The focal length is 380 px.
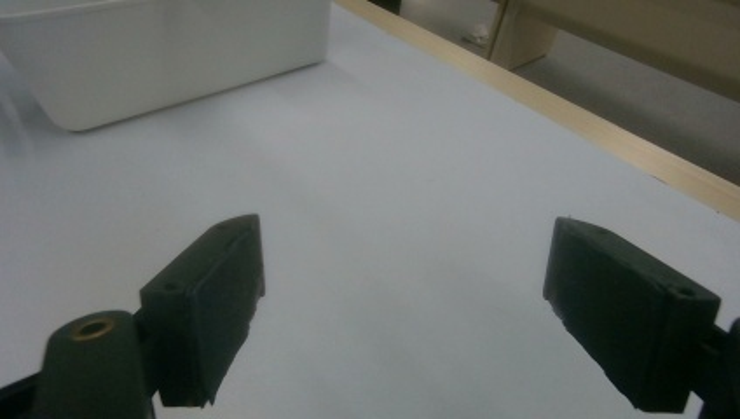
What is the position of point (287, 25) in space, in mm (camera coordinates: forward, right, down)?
(359, -78, -175)

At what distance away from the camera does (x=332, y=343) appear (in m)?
0.206

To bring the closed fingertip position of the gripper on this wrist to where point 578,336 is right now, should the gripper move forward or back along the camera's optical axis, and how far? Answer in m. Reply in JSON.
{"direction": "back", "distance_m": 0.028}

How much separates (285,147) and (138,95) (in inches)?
5.03

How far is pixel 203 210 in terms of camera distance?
0.867 feet

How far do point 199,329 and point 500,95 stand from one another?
15.93 inches

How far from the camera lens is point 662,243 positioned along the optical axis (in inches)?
10.72

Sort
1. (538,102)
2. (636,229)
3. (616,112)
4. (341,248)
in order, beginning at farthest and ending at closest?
1. (616,112)
2. (538,102)
3. (636,229)
4. (341,248)

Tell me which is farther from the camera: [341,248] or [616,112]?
[616,112]

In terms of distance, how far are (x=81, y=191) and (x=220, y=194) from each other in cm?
9.6

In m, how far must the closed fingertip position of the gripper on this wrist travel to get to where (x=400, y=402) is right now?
0.117

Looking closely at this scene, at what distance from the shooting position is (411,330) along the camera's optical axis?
0.216 m

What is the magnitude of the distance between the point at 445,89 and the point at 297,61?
6.21 inches

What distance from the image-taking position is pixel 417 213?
0.914 feet

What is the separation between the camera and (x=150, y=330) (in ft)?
0.214

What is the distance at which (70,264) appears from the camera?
0.226 metres

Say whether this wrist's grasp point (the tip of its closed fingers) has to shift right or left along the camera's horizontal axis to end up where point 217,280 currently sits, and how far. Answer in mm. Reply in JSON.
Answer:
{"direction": "left", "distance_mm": 38}

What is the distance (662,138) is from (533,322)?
6.115 feet

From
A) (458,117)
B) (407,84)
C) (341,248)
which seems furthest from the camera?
(407,84)

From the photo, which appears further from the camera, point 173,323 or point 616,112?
point 616,112

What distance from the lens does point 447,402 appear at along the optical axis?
0.624ft

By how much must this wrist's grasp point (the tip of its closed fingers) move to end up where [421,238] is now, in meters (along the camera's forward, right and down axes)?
(0.151, 0.027, 0.014)

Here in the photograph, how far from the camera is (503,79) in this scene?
0.473m

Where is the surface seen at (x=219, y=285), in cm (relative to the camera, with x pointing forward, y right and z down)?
(7.3, -2.9, 1.5)

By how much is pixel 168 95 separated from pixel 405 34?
1.199 feet

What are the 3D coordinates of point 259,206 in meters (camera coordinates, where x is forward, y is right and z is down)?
(0.270, -0.078, -0.002)

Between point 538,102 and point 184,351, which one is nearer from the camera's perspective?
point 184,351
